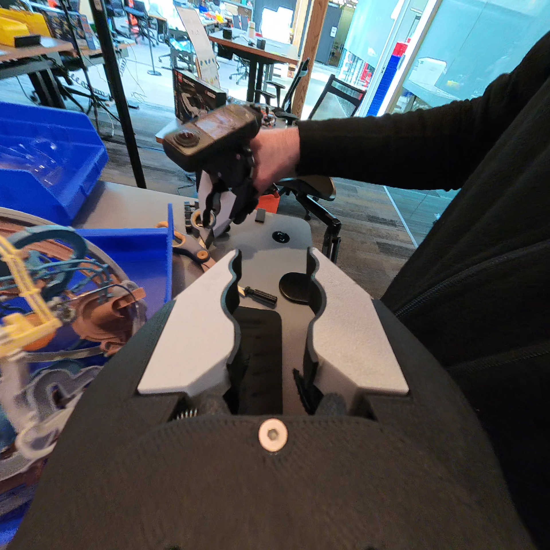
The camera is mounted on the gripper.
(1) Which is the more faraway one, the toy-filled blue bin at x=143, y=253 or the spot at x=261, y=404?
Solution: toy-filled blue bin at x=143, y=253
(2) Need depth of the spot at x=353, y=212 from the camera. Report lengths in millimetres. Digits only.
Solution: 2523
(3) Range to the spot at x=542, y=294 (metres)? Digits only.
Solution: 0.143
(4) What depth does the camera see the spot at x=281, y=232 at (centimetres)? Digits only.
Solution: 46.5
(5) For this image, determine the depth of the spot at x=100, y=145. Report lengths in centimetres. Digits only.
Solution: 44.4
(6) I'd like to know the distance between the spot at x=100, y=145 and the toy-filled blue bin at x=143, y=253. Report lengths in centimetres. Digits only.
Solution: 28.0
